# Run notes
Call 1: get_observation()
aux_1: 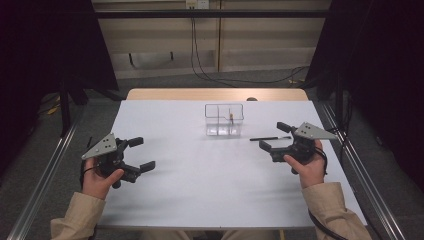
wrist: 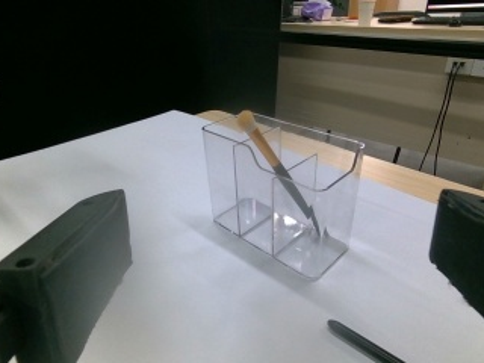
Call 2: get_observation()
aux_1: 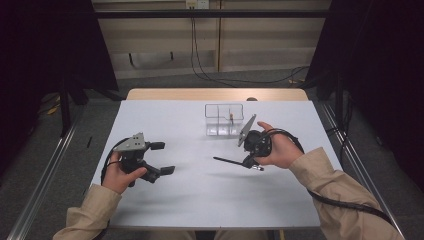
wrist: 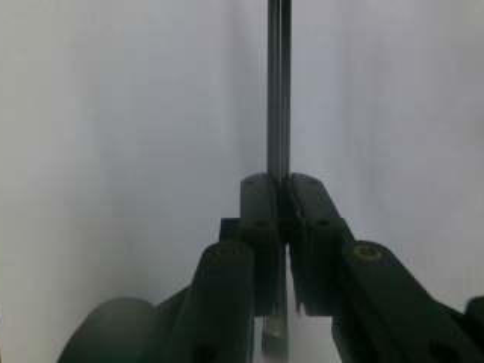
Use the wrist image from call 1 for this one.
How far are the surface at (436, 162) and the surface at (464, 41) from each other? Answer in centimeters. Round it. roughly 58 centimetres
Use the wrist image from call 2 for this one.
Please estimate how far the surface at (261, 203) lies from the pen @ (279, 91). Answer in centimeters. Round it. Estimated: 3 centimetres.
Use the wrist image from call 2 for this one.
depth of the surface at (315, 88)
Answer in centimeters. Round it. About 17 centimetres.
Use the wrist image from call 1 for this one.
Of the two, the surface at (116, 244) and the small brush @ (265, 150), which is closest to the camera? The surface at (116, 244), it seems.
